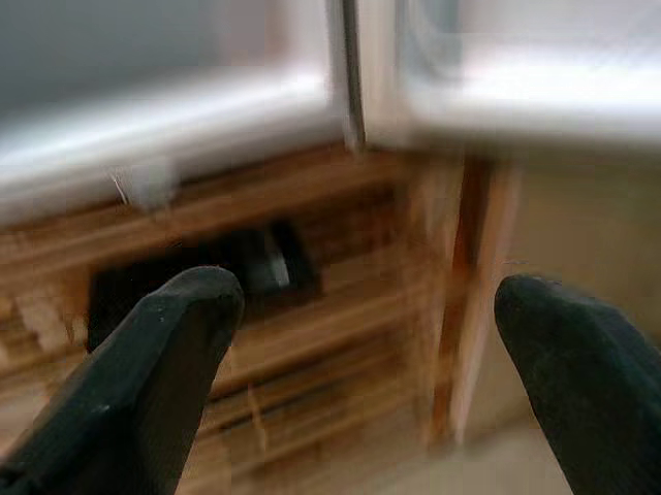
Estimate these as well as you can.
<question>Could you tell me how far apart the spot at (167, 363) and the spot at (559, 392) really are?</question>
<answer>Approximately 6.9 cm</answer>
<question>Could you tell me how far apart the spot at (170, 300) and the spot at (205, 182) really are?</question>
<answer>Approximately 30.3 cm</answer>
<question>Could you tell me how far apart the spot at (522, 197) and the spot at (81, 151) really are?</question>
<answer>Approximately 39.6 cm</answer>
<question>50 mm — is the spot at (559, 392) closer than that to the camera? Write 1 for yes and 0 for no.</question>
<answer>0</answer>
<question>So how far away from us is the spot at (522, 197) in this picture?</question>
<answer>Approximately 41.2 cm</answer>
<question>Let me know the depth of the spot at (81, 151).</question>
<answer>Approximately 33.4 cm</answer>
